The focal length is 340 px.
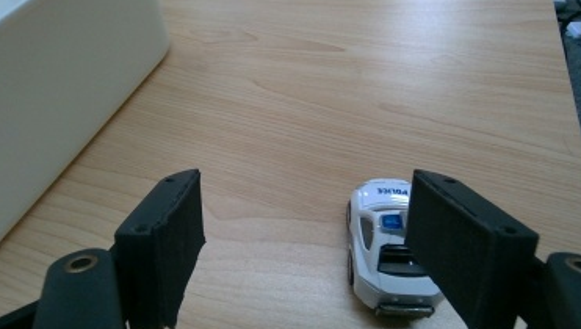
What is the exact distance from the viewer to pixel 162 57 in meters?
0.264

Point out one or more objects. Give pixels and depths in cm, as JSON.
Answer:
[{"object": "bin", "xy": [24, 104], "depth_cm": 16.3}, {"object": "white toy police car", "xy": [386, 245], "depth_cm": 13.8}]

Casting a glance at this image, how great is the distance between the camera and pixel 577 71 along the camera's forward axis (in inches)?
47.24

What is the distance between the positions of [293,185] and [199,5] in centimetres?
21.9

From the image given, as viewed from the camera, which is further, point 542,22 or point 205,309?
point 542,22

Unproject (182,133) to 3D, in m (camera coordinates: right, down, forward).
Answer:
(-0.072, -0.020, 0.223)

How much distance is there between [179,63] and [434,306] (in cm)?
23.8

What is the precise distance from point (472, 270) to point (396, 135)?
148 millimetres

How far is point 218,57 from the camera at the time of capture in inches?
10.59

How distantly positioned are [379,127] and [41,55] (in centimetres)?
19.1

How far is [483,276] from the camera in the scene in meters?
0.071

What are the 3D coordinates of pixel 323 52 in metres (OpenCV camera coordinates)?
(0.025, -0.086, 0.266)

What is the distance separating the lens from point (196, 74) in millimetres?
258

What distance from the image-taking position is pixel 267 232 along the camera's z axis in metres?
0.179

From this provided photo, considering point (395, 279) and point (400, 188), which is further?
point (400, 188)

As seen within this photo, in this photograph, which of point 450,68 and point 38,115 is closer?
point 38,115

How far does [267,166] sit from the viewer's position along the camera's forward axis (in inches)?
8.04

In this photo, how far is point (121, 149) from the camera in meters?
0.218
